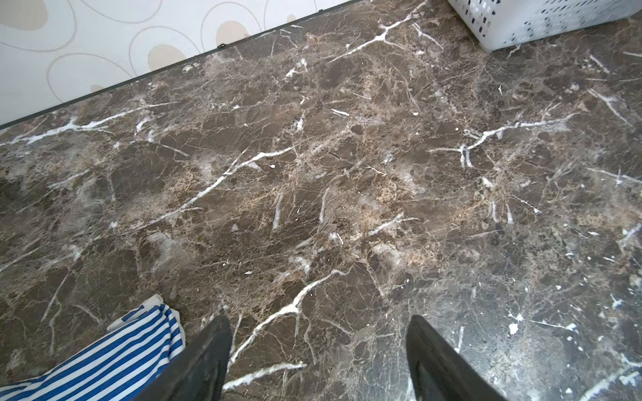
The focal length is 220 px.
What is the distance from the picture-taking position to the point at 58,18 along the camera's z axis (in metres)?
0.277

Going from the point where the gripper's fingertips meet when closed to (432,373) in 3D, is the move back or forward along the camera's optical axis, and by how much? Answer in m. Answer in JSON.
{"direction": "back", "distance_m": 0.020}

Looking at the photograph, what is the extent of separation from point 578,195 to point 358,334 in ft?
0.995

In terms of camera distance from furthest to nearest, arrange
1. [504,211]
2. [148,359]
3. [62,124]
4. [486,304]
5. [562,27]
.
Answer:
[562,27], [62,124], [504,211], [486,304], [148,359]

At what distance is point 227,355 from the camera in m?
0.094

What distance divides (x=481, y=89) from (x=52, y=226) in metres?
0.572

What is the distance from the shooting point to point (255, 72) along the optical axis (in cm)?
33.8

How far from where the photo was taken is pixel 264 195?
0.267m

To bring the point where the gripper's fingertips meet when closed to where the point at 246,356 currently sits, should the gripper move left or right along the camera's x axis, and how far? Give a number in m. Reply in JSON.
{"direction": "left", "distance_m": 0.067}

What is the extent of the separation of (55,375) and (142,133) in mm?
247

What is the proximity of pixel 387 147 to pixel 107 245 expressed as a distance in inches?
13.48

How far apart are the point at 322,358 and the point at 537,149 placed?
0.352m

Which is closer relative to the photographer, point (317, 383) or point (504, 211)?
point (317, 383)

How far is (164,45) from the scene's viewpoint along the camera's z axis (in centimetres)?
35.0

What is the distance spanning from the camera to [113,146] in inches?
11.46

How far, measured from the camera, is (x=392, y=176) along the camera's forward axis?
0.276 metres

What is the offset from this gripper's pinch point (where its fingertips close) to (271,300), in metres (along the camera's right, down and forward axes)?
(-0.047, 0.044, 0.131)

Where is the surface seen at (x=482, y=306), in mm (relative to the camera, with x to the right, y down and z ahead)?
(164, 100, 224)

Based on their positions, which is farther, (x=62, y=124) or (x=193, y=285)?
(x=62, y=124)

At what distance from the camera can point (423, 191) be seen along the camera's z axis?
0.268 m

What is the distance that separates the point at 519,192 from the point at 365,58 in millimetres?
271

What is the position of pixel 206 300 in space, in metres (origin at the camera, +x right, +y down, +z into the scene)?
(-0.113, 0.095, 0.227)

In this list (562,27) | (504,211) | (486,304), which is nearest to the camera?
(486,304)

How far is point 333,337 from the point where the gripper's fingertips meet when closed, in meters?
0.140

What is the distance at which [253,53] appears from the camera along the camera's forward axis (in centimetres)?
35.3

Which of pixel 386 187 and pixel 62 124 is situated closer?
pixel 386 187

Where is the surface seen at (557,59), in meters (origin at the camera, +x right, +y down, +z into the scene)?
(0.371, -0.204, 0.347)
